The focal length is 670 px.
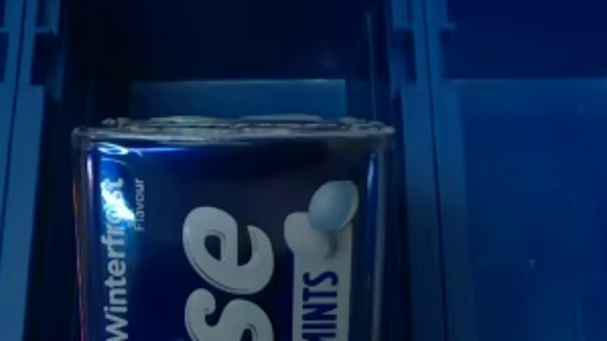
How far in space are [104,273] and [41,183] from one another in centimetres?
9.2

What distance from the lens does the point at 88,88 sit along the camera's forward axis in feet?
0.623

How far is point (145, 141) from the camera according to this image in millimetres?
69

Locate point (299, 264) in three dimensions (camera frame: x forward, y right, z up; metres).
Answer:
(0.070, -0.001, -0.010)

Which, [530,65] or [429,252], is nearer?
[429,252]

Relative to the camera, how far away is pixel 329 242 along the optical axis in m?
0.070

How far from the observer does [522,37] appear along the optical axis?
0.222m

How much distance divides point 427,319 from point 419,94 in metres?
0.053

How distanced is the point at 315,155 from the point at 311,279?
0.013 meters

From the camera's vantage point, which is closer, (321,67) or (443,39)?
(443,39)

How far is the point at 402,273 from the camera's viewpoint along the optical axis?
152 mm

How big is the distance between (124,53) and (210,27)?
1.29 inches

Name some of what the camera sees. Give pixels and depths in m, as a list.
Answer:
- tray (29, 23): 0.162 m
- blue mint tin (232, 285): 0.069 m

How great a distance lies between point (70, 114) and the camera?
0.570 feet

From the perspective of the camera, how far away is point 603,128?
9.65 inches

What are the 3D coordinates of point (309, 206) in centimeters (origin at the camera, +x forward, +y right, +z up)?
(7.0, 0.0, -0.4)

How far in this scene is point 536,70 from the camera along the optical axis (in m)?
0.244

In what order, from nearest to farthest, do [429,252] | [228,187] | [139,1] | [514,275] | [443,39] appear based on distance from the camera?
[228,187], [429,252], [443,39], [139,1], [514,275]
